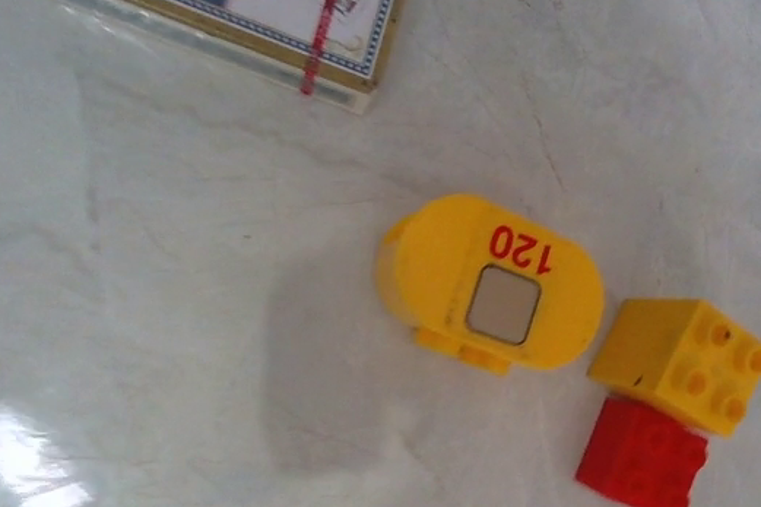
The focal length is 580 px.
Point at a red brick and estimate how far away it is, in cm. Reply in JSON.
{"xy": [643, 458], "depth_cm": 18.6}
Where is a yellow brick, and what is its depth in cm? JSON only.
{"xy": [679, 361], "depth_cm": 16.7}
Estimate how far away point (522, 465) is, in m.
0.195
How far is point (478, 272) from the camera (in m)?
0.154
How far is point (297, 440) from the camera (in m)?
0.174
